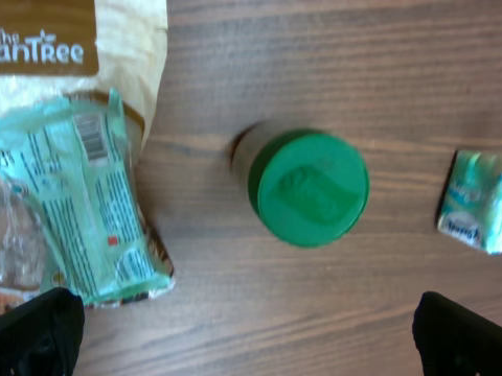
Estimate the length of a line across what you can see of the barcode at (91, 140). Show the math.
True span ≈ 2.5 cm
Endpoints: (87, 114), (95, 160)
Apparent span = √((95 − 87)² + (160 − 114)²) = 47 px
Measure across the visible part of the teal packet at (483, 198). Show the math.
True span ≈ 7.5 cm
Endpoints: (468, 244), (499, 154)
Apparent span = √((499 − 468)² + (244 − 154)²) = 95 px
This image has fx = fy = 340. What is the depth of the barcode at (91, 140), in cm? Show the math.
Distance from the camera = focal length × true span / apparent span = 340 × 2.5 / 47 = 18.1 cm
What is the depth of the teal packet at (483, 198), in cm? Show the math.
Distance from the camera = focal length × true span / apparent span = 340 × 7.5 / 95 = 26.8 cm
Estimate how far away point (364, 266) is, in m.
0.31
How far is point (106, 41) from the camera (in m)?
0.20
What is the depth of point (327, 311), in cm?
31.5
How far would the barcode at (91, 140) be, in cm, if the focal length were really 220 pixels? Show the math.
Distance from the camera = focal length × true span / apparent span = 220 × 2.5 / 47 = 11.7 cm
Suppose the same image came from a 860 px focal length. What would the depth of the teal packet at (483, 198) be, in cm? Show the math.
Distance from the camera = focal length × true span / apparent span = 860 × 7.5 / 95 = 67.9 cm
